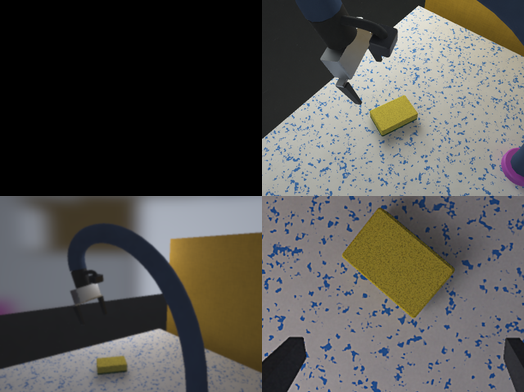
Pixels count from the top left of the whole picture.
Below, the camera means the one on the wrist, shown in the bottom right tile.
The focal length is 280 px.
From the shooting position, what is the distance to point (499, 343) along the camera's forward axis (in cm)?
32.1

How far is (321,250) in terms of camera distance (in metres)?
0.359

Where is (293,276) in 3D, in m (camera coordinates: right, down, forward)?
(-0.125, -0.024, 0.372)

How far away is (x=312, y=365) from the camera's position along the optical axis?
38.0 cm

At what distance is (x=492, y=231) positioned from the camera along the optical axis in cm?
30.8

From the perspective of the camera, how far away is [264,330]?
0.390 metres

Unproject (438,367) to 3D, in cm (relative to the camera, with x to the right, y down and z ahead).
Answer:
(5.5, 8.7, 34.1)

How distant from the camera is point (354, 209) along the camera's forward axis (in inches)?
13.48

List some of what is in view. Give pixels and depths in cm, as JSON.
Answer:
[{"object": "sponge", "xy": [397, 262], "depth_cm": 30.7}]

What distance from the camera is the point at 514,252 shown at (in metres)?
0.305

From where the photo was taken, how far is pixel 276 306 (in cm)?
38.2
